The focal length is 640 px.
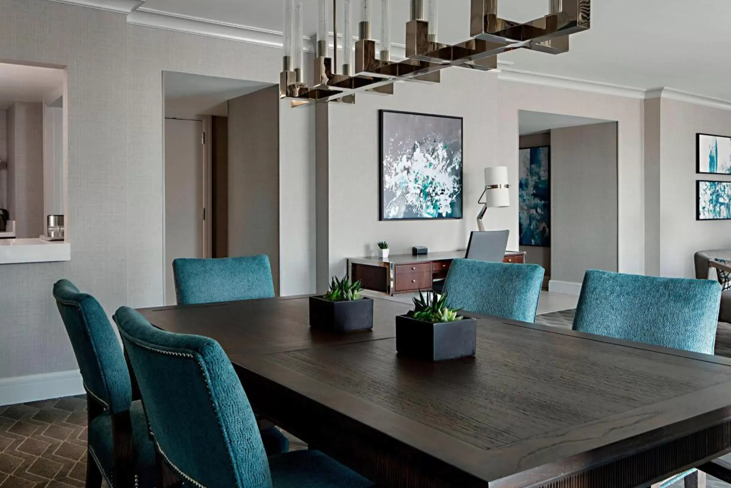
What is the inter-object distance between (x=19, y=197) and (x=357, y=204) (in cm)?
386

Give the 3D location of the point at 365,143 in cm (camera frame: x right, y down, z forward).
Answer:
(0, -80, 509)

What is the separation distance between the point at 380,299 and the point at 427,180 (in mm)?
2611

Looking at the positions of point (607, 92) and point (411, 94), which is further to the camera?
point (607, 92)

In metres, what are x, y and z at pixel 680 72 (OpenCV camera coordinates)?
(3.11, -1.69, 6.35)

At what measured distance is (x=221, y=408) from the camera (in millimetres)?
1134

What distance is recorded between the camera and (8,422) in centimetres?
348

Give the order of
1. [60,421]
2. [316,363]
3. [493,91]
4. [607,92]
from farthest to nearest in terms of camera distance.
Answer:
1. [607,92]
2. [493,91]
3. [60,421]
4. [316,363]

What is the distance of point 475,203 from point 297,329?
384 centimetres

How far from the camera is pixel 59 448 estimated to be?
10.2 feet

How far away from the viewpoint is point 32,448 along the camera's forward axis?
309 cm

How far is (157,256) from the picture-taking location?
14.1 ft

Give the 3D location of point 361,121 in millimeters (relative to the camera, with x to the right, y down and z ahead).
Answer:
(-32, -961, 5063)

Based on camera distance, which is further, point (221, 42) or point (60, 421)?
point (221, 42)

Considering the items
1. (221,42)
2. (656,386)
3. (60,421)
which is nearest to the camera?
(656,386)

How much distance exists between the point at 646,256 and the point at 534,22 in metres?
6.43

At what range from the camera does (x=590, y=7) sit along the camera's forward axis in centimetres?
180

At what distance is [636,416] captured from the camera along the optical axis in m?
1.24

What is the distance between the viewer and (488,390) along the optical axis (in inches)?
56.9

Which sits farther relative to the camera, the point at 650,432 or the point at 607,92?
the point at 607,92

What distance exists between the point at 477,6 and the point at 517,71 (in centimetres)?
466

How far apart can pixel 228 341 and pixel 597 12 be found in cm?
364

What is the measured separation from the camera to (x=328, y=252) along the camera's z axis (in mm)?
4925
